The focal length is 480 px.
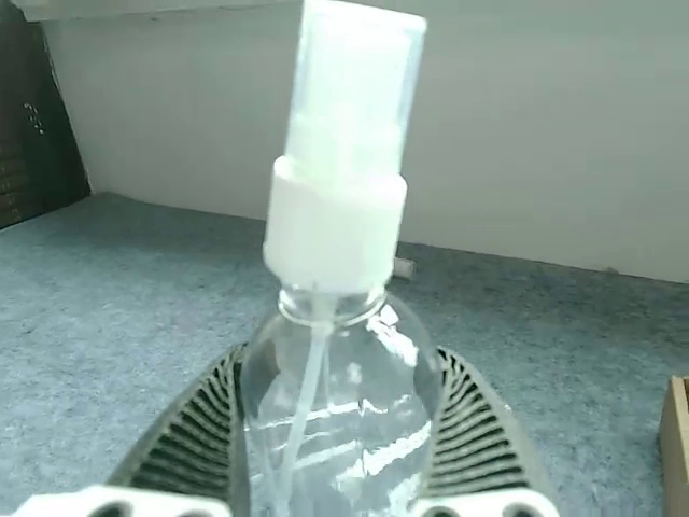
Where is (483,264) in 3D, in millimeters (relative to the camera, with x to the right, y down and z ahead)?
(122, 5, 467)

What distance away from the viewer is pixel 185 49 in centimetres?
54.9

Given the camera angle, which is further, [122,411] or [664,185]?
[664,185]

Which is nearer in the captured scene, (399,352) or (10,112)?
(399,352)

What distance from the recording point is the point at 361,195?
0.254 feet

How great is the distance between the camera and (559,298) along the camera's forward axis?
405mm

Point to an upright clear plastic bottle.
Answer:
(335, 400)

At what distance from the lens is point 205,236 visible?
0.57 metres

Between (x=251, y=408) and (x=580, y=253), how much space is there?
1.354 feet

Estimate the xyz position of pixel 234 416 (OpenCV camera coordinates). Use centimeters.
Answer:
(-2.4, 3.1, 9.5)

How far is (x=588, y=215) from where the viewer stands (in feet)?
1.40

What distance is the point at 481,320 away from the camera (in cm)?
38.5

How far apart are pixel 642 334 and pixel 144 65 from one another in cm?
59.1

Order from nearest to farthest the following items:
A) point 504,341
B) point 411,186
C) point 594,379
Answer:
point 594,379
point 504,341
point 411,186

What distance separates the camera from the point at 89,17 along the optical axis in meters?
0.59

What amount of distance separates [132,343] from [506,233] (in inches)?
13.57

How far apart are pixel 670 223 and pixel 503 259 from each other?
13.9cm

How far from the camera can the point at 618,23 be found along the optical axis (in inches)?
14.37
